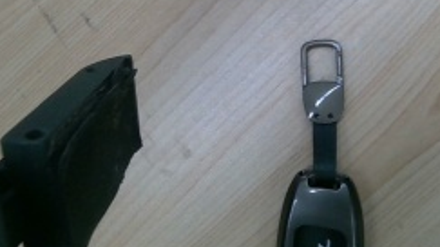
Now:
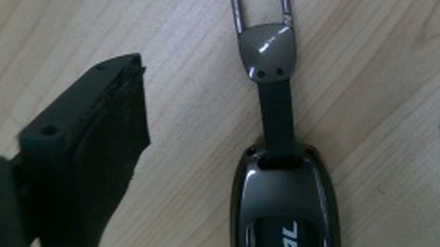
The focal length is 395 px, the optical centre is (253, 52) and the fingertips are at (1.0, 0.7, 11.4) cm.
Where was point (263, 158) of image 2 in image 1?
[311, 179]
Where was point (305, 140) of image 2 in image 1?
[343, 173]
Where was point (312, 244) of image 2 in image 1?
out of view
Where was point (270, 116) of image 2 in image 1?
[320, 147]
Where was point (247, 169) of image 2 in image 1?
[297, 186]
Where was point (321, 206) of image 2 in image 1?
[351, 220]
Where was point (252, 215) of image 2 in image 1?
[297, 222]
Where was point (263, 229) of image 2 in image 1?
[302, 241]
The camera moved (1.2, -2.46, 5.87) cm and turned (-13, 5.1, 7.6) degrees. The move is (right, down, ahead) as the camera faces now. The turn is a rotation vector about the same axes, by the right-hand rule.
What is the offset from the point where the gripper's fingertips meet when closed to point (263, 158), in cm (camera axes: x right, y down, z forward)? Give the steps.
Match in image 1: (311, 179)
Lens distortion: small
Without the rotation = (311, 179) rotated by (13, -5.1, -7.6) degrees = (283, 79)
Disparity in y = 79 - 158 = -79 px
Pixels from centre = 79 - 52 = 27 px
Depth = (focal length × move down - pixels from centre × move ahead) / disparity = (395 × (-2.46) - 27 × 5.87) / (-79) = (-971.7 - 158.49) / (-79) = -1130.19 / (-79) = 14.3 cm
Right of the camera = (x - centre x) × depth / focal length = (263 - 253) × 14.3 / 395 = 0.4 cm
Down from the camera = (y - centre y) × depth / focal length = (158 - 52) × 14.3 / 395 = 3.8 cm
Offset = (right, down, depth) - fingertips = (0.4, 3.8, 14.3) - (1.0, 0.7, 11.4) = (-0.6, 3.1, 2.9) cm
Is that point where the fingertips would close? no
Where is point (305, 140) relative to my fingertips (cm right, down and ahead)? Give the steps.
Match in image 1: (343, 173)
Lens distortion: small
Without the rotation = (343, 173) rotated by (13, -5.1, -7.6) degrees = (312, 69)
Disparity in y = 69 - 140 = -71 px
Pixels from centre = 69 - 52 = 17 px
Depth = (focal length × move down - pixels from centre × move ahead) / disparity = (395 × (-2.46) - 17 × 5.87) / (-71) = (-971.7 - 99.79) / (-71) = -1071.49 / (-71) = 15.1 cm
Right of the camera = (x - centre x) × depth / focal length = (305 - 253) × 15.1 / 395 = 2.0 cm
Down from the camera = (y - centre y) × depth / focal length = (140 - 52) × 15.1 / 395 = 3.4 cm
Offset = (right, down, depth) - fingertips = (2.0, 3.4, 15.1) - (1.0, 0.7, 11.4) = (1.0, 2.7, 3.7) cm
Is that point where the fingertips would close? no
